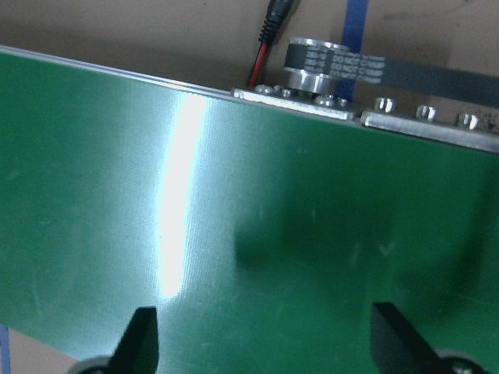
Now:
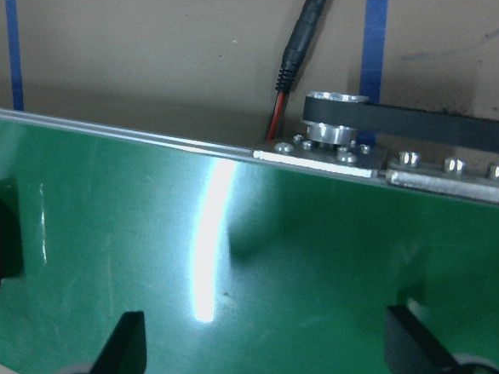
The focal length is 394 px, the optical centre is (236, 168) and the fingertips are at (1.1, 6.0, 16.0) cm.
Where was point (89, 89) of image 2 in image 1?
[66, 29]
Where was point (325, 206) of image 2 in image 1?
[301, 147]
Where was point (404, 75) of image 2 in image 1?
[385, 34]
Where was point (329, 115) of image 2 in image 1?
[310, 61]
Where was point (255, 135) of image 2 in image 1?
[236, 84]
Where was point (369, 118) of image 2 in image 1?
[348, 66]
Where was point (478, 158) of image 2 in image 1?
[449, 108]
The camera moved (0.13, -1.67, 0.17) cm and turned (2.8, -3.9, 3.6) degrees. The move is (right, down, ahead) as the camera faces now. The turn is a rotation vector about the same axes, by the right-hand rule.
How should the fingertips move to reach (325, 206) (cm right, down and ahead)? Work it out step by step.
Match in image 1: (301, 147)
Lens distortion: small
Corrected for the turn = (301, 147) rotated by (-2.8, 3.9, -3.6) degrees = (328, 161)
Parallax in y = 161 - 206 = -45 px
Pixels from centre = 161 - 168 = -7 px
Depth = (focal length × move down - pixels from centre × move ahead) / parallax = (394 × (-1.67) - (-7) × 0.17) / (-45) = (-657.98 - (-1.19)) / (-45) = -656.79 / (-45) = 14.6 cm
Right of the camera = (x - centre x) × depth / focal length = (325 - 236) × 14.6 / 394 = 3.3 cm
Down from the camera = (y - centre y) × depth / focal length = (206 - 168) × 14.6 / 394 = 1.4 cm
Offset = (right, down, depth) - fingertips = (3.3, 1.4, 14.6) - (1.1, 6.0, 16.0) = (2.2, -4.6, -1.4) cm
Would closing now pinch that exact spot? no
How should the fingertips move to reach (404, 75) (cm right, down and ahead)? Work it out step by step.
Match in image 1: (385, 34)
Lens distortion: small
Corrected for the turn = (385, 34) rotated by (-2.8, 3.9, -3.6) degrees = (405, 42)
Parallax in y = 42 - 75 = -33 px
Pixels from centre = 42 - 168 = -126 px
Depth = (focal length × move down - pixels from centre × move ahead) / parallax = (394 × (-1.67) - (-126) × 0.17) / (-33) = (-657.98 - (-21.42)) / (-33) = -636.56 / (-33) = 19.3 cm
Right of the camera = (x - centre x) × depth / focal length = (404 - 236) × 19.3 / 394 = 8.2 cm
Down from the camera = (y - centre y) × depth / focal length = (75 - 168) × 19.3 / 394 = -4.6 cm
Offset = (right, down, depth) - fingertips = (8.2, -4.6, 19.3) - (1.1, 6.0, 16.0) = (7.1, -10.6, 3.3) cm
Would closing now pinch that exact spot? no
